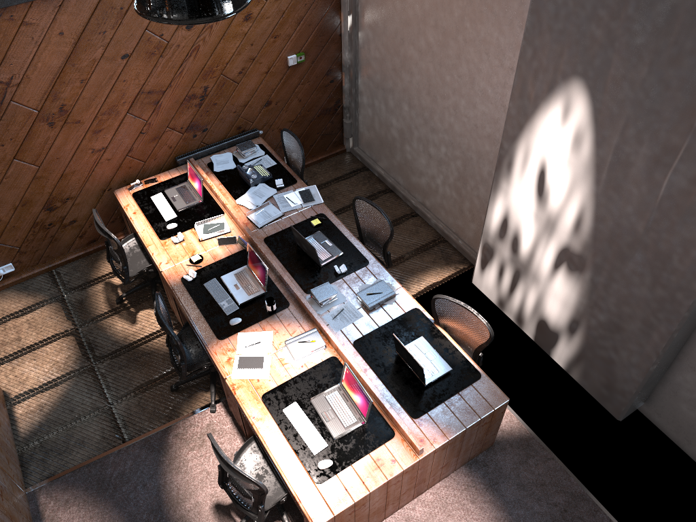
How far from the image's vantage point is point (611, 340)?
15.7 ft

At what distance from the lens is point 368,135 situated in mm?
7495

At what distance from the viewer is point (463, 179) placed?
20.2ft

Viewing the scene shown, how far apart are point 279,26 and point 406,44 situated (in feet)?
4.51

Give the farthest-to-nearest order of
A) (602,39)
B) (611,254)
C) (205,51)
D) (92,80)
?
(205,51) → (92,80) → (611,254) → (602,39)

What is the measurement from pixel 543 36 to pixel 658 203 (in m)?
1.37

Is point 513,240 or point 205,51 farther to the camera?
point 205,51

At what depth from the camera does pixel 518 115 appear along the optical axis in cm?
465

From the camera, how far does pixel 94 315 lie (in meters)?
6.13

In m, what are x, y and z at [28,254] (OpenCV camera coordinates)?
(-3.37, -0.07, 6.36)

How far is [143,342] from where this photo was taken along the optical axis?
5906mm

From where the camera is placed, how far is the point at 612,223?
429 centimetres

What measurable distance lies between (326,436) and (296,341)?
85 centimetres

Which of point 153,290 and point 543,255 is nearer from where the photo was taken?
point 543,255

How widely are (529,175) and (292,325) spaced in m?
2.29

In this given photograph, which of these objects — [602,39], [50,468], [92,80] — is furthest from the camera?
[92,80]

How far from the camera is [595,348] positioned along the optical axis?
4992 millimetres

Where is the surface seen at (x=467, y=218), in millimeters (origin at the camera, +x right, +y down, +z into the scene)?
(1271, -450, 6386)

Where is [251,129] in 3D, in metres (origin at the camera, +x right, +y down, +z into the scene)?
(-1.12, -1.52, 6.96)

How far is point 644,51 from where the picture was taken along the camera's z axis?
3549 millimetres

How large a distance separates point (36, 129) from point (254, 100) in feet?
7.38

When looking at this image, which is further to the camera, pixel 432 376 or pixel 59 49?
pixel 59 49

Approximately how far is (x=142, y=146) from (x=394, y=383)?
369 centimetres
